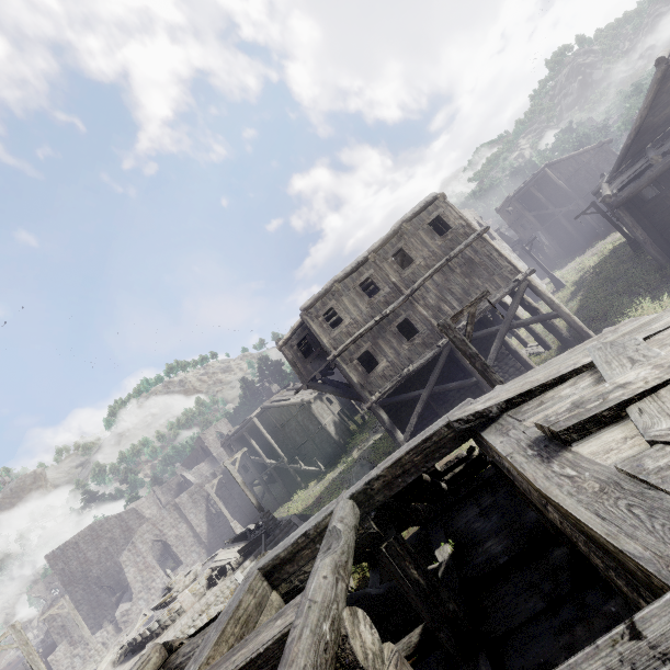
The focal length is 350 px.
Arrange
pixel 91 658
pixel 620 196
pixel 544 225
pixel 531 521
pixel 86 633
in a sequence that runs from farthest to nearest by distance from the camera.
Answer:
pixel 544 225 → pixel 91 658 → pixel 86 633 → pixel 620 196 → pixel 531 521

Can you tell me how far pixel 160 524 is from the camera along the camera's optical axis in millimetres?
38115

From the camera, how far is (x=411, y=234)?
56.2 ft

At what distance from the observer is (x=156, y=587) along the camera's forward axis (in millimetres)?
35533

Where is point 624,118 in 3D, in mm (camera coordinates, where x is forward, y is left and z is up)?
(42904, -35582, 26509)

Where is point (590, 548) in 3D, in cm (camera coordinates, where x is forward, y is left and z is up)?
(224, -165, -138)

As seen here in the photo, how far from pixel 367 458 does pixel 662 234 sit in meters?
22.5

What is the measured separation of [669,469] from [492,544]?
6.96m

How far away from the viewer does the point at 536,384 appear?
400 cm

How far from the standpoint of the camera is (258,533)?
19.4 m

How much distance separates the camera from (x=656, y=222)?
59.6 ft

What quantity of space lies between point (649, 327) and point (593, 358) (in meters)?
1.01

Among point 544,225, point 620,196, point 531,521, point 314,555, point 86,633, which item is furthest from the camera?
point 544,225

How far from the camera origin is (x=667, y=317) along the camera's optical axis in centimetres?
419

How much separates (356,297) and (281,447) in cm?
2718

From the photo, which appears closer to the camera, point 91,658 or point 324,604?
point 324,604

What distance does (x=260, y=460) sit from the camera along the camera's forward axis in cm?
3795

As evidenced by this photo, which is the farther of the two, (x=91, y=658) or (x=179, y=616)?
(x=91, y=658)

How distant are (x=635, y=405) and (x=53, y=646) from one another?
5889 centimetres

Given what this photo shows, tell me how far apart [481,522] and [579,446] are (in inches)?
284

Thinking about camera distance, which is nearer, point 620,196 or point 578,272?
point 620,196

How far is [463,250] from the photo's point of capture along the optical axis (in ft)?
54.5

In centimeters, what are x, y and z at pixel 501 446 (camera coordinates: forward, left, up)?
(327, -157, -105)
